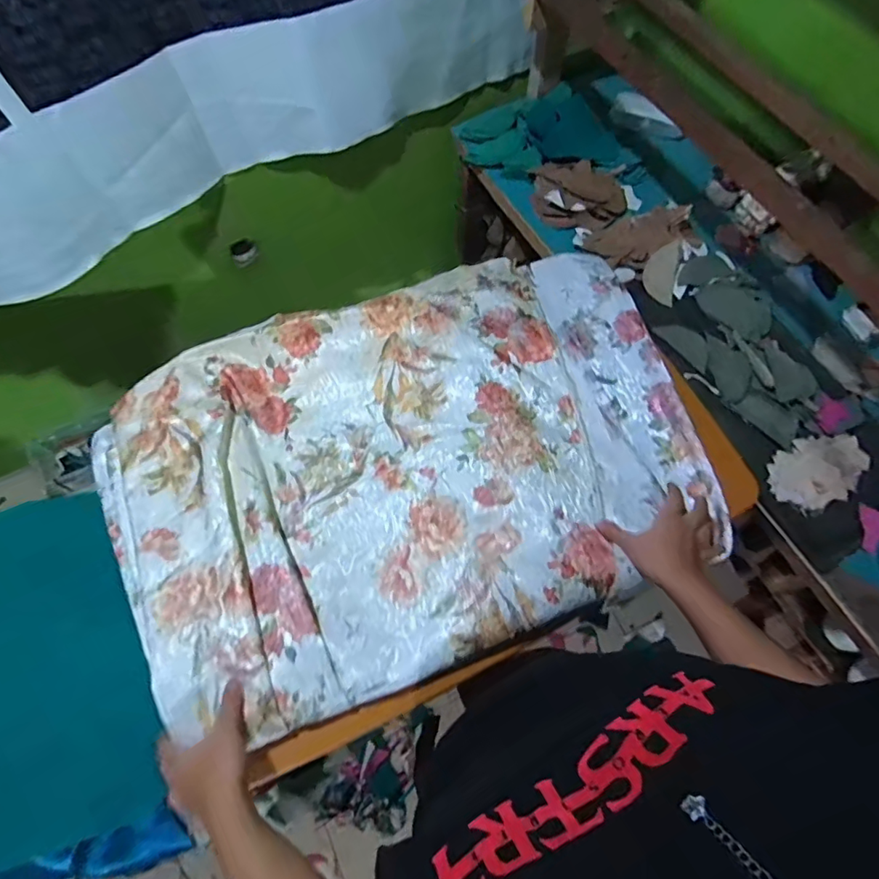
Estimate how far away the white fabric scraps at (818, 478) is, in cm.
75.2
